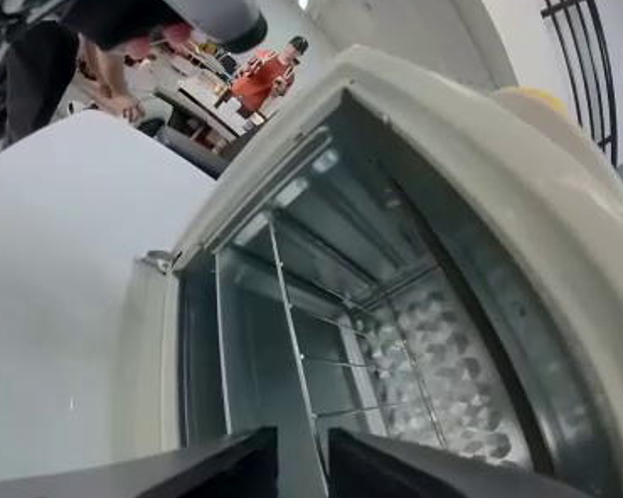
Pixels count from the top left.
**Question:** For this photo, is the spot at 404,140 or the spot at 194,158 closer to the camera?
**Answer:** The spot at 404,140.

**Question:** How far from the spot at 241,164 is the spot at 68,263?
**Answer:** 17.1 centimeters.

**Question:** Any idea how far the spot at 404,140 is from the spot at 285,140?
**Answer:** 9.1 centimeters.

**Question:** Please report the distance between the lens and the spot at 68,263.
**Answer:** 16.5 centimeters.

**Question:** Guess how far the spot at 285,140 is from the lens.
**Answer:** 17.1 centimeters.

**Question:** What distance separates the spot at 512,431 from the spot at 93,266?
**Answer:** 43.3 centimeters.

